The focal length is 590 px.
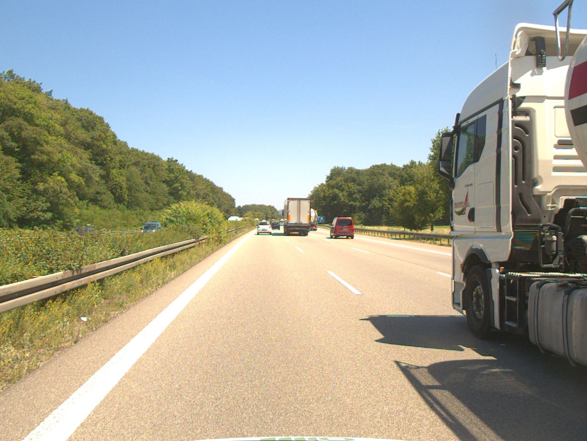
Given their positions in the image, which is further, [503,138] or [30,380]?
[503,138]

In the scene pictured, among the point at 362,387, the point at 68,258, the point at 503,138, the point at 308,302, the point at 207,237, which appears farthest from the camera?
the point at 207,237

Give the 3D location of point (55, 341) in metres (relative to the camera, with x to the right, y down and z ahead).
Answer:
(-2.90, 1.41, 7.17)

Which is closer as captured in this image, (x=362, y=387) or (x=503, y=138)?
(x=362, y=387)

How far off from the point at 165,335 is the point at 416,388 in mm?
3634

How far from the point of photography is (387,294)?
12806 mm

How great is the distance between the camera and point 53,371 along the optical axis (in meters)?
5.96

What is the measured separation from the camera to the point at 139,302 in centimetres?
1110

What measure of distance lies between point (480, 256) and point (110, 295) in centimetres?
689

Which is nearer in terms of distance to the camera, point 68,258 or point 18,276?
point 18,276

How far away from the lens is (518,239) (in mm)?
7016

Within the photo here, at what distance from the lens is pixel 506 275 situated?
7.28 meters

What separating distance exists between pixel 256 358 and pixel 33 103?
76.9 meters

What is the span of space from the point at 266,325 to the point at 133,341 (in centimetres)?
211

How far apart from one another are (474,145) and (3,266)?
6.77 meters

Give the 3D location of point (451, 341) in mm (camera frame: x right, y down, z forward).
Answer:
(2024, 1484, 7688)

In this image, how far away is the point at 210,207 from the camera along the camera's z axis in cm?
3664

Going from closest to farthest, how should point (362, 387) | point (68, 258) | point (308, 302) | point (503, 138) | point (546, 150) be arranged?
1. point (362, 387)
2. point (546, 150)
3. point (503, 138)
4. point (68, 258)
5. point (308, 302)

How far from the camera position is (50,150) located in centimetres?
7359

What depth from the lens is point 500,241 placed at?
7480mm

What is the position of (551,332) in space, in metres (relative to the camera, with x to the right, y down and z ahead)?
(2.70, 1.11, 6.29)

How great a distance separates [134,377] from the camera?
566cm

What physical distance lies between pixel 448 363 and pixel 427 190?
6399 centimetres
